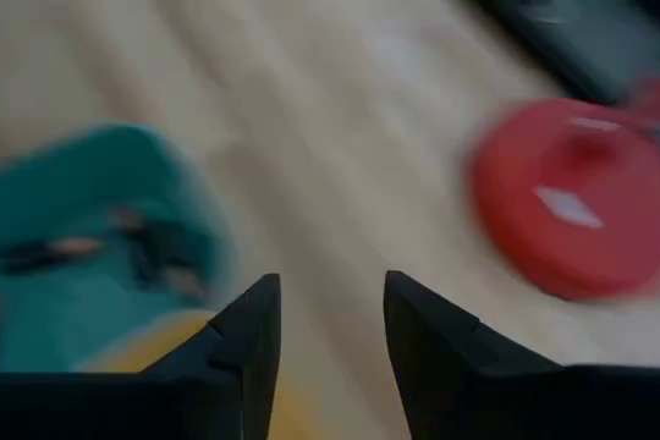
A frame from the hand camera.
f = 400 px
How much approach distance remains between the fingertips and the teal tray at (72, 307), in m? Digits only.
0.088
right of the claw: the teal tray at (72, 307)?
no
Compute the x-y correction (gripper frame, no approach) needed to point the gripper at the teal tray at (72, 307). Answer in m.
left 0.127; down 0.063
